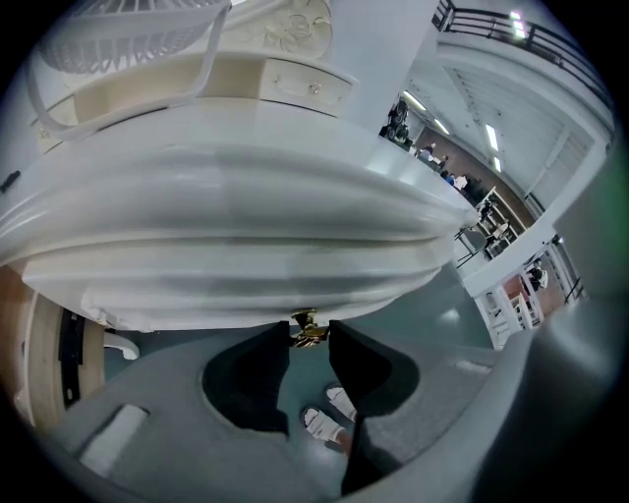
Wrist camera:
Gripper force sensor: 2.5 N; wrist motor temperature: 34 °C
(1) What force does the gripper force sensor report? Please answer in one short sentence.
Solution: The gripper force sensor reports 2.5 N.
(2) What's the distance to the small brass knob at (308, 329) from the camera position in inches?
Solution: 3.7 inches
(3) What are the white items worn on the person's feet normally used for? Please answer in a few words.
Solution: Protecting the feet while walking
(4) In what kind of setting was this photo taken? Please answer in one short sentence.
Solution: The photo was taken in a large indoor space with bright ceiling lights.
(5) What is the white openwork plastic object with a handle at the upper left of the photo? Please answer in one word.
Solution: Basket
